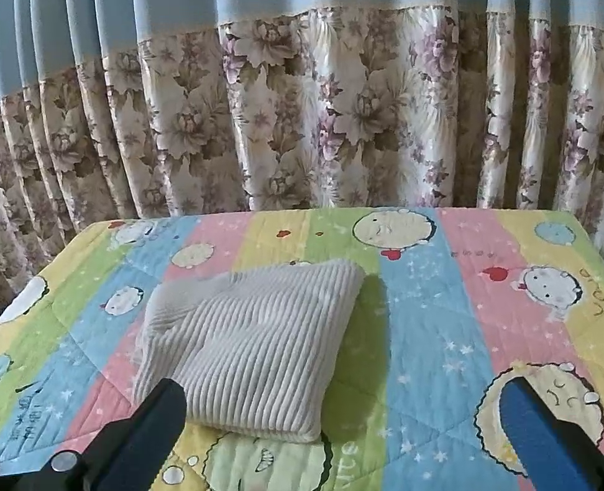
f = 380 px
Between the quilt near (432, 437) and point (441, 314), which is further from where the shot was taken?
Options: point (441, 314) | the quilt near (432, 437)
point (441, 314)
Tell me the distance between the camera and point (445, 257).
Options: 21.8 in | 45.9 in
21.8 in
Point (462, 295) nearer to the lens than point (458, 64)?
Options: No | Yes
Yes
What's the range from the camera to point (401, 98)?
Options: 32.3 in | 19.3 in | 11.6 in
32.3 in
Tell me the distance from the viewpoint to point (373, 15).
Options: 28.4 in | 14.2 in
28.4 in
